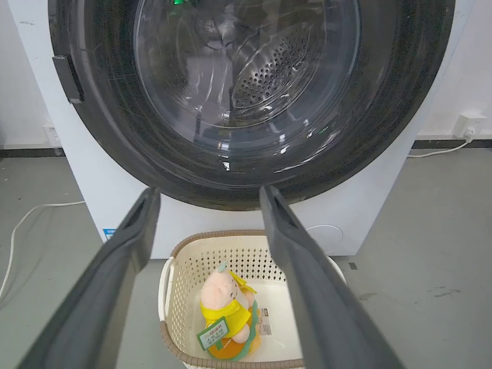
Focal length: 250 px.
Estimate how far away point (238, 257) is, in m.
0.551
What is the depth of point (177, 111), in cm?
42.0
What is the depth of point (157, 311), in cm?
54.6
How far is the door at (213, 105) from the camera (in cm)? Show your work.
Real size ≈ 47.9 cm
Endpoints: (73, 105), (423, 105)
Size in the image = 423 - 73 = 350 px
Distance from the camera = focal length · real size / size in the image = 250 · 47.9 / 350 = 34.2 cm
